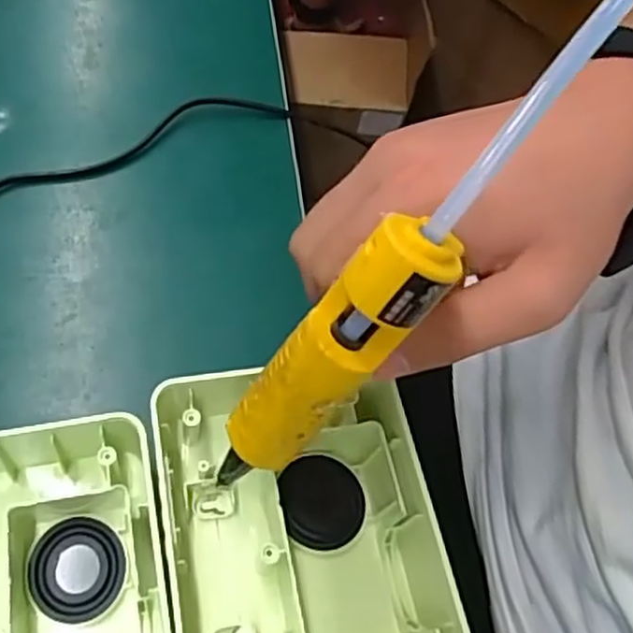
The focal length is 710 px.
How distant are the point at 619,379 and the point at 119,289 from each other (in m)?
0.257

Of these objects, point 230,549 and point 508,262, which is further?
point 230,549

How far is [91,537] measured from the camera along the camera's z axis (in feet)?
0.997

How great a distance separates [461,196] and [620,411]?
199 mm

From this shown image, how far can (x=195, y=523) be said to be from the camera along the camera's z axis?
0.318 meters

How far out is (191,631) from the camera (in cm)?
29.9

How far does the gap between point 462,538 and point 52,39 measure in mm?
391

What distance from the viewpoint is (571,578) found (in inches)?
14.35

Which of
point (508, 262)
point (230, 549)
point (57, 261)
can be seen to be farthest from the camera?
point (57, 261)

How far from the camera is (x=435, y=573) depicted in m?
0.321

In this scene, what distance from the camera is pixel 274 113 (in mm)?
429

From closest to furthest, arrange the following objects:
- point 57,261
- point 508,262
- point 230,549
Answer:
1. point 508,262
2. point 230,549
3. point 57,261

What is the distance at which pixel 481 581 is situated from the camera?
40.7cm

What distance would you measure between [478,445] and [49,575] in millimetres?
237

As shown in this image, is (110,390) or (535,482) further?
(535,482)

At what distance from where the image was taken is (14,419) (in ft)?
1.070

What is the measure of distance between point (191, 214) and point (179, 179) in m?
0.024

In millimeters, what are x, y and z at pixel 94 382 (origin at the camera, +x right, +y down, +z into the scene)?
(-109, 31, 339)

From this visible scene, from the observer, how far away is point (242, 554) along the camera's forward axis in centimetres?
31.8

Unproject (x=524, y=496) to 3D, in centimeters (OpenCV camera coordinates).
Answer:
(10.0, 8.7, 38.9)

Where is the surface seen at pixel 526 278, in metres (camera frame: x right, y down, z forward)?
(0.075, -0.016, 0.274)

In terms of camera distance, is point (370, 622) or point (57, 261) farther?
point (57, 261)

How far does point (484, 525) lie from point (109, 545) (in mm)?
204
